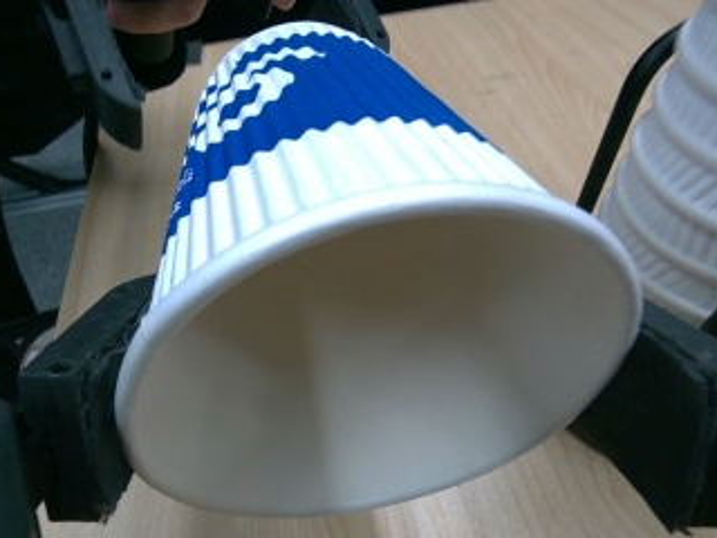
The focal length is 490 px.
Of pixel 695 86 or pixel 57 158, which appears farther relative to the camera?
pixel 57 158

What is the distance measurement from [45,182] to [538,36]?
136.9cm

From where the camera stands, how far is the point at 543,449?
0.196m

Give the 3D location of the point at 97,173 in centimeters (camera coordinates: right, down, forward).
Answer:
(-18.4, -6.7, 32.9)

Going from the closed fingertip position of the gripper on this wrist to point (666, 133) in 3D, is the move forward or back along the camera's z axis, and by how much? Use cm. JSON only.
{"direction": "forward", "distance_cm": 2.2}

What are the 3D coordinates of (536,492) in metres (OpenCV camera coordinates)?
(0.066, 0.083, 0.185)

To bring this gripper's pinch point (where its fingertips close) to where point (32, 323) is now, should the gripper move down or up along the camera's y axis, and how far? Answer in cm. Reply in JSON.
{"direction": "down", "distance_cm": 4.5}

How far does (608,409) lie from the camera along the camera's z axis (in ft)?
0.260

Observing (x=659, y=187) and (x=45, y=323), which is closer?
(x=659, y=187)

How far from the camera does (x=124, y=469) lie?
6.6cm

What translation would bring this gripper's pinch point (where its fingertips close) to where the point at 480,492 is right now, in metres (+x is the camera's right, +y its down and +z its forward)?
(0.045, 0.077, 0.072)

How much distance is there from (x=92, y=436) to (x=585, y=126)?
359 mm

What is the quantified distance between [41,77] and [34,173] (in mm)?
1298

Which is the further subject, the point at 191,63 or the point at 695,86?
the point at 191,63

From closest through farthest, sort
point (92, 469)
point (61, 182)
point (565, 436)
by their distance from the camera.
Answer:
point (92, 469), point (565, 436), point (61, 182)

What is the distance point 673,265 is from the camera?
0.144 m

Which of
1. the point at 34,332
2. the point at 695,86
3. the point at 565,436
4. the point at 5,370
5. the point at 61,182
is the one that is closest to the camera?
the point at 695,86

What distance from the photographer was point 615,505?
18.2cm

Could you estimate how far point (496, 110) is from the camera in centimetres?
35.9

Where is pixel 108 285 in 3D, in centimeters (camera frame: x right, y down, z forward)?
(-13.8, 0.9, 25.8)

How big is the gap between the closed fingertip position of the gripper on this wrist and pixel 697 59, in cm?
10.0

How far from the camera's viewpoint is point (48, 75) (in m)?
0.261

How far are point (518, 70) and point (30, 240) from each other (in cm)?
127.9

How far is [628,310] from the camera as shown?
6.8 centimetres

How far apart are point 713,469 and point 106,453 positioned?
0.256ft

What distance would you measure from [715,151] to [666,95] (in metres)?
0.023

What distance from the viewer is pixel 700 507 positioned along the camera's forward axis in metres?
0.067
